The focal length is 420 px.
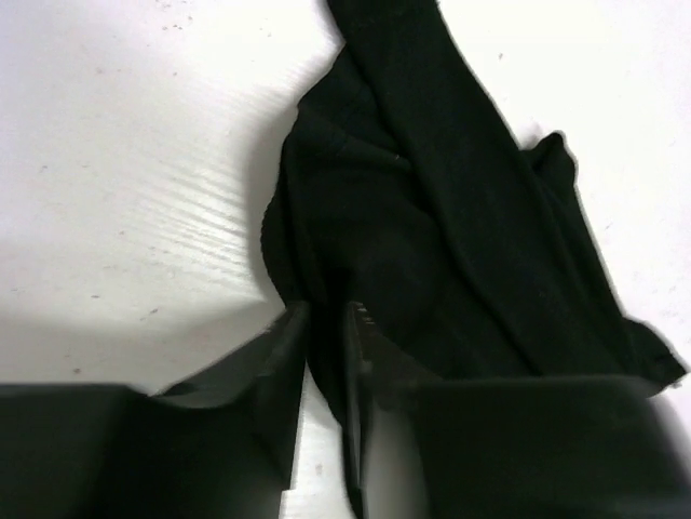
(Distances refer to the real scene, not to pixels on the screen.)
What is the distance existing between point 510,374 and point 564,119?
0.520ft

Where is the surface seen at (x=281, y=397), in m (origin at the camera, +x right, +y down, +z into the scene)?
(-0.013, 0.031, 0.098)

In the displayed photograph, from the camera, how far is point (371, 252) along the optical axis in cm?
16.7

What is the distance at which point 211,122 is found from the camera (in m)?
0.151

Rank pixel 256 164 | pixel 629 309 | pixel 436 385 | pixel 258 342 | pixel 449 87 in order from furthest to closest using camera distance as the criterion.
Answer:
pixel 629 309
pixel 449 87
pixel 256 164
pixel 258 342
pixel 436 385

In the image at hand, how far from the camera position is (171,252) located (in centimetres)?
14.5

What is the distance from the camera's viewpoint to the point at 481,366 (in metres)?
0.192

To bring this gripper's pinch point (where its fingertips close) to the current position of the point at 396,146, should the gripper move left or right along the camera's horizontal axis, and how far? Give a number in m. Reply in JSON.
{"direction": "right", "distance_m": 0.030}

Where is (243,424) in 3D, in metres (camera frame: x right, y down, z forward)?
(-0.014, 0.024, 0.062)

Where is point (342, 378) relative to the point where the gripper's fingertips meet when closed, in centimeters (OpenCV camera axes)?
(0.7, 2.8, 1.5)

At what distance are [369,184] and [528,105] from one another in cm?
12.4

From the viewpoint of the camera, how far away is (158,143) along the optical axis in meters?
0.142

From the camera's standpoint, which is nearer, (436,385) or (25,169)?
(436,385)

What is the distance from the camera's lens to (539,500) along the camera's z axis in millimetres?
28

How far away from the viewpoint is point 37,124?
0.126 meters

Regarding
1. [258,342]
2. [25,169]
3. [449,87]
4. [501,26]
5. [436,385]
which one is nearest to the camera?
[436,385]

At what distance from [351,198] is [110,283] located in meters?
0.093

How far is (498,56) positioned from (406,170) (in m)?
0.099

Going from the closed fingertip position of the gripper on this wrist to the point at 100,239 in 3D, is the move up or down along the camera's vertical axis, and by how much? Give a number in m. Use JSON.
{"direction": "up", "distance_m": 0.025}

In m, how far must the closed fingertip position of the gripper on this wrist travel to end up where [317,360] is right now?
0.026

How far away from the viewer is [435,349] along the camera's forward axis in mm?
185

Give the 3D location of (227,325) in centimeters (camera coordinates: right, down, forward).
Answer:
(-4.0, 2.2, 15.4)

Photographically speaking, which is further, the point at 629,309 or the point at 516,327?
the point at 629,309

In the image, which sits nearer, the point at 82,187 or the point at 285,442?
the point at 285,442

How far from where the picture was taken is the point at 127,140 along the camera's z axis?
138 millimetres

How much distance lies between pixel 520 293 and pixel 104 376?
18.0cm

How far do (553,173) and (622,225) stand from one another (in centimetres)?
10.2
